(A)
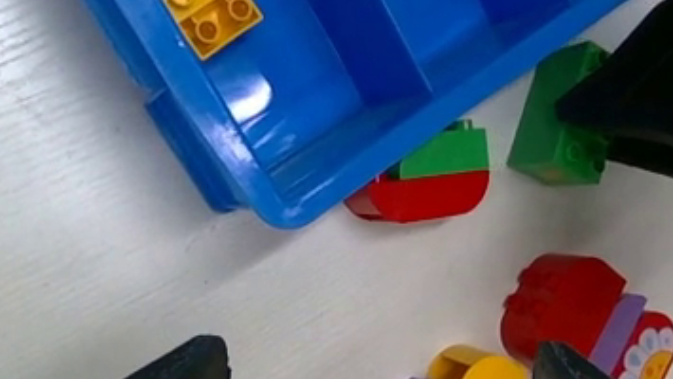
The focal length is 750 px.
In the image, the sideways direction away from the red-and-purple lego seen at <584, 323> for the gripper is left.
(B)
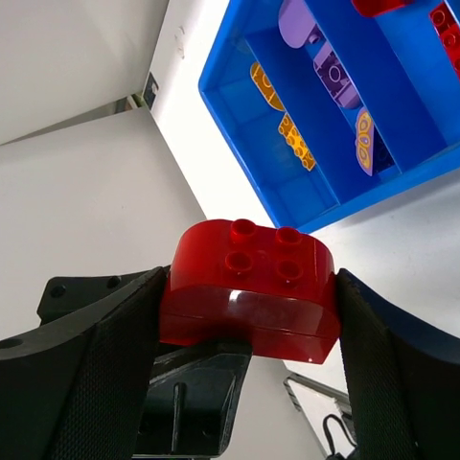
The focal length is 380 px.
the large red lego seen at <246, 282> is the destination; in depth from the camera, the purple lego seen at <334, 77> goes closer
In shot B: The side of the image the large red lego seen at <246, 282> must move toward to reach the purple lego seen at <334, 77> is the right.
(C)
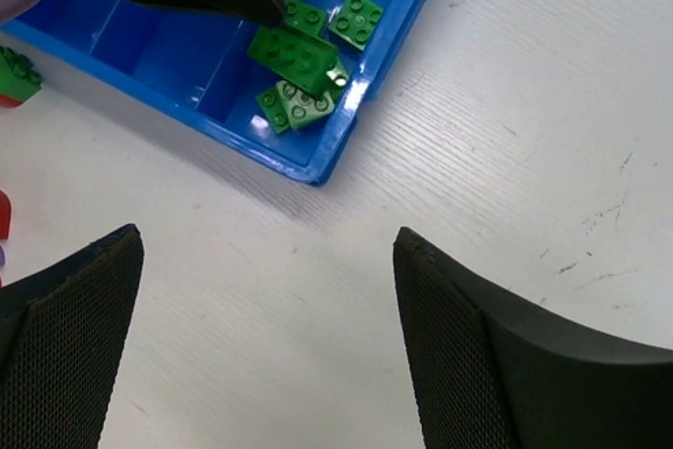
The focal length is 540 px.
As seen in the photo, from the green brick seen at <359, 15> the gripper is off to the left.
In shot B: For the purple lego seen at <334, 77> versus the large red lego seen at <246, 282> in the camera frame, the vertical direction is up.
